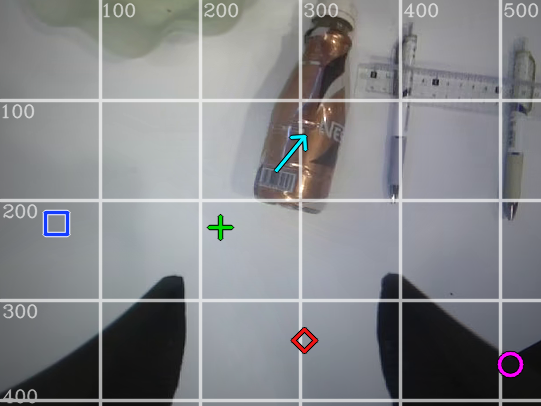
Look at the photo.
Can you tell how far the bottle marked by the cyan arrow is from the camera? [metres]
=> ~0.311 m
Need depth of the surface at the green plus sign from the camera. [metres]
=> ~0.374 m
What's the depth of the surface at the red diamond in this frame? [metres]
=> ~0.374 m
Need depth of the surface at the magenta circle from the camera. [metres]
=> ~0.077 m
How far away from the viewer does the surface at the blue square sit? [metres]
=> ~0.384 m
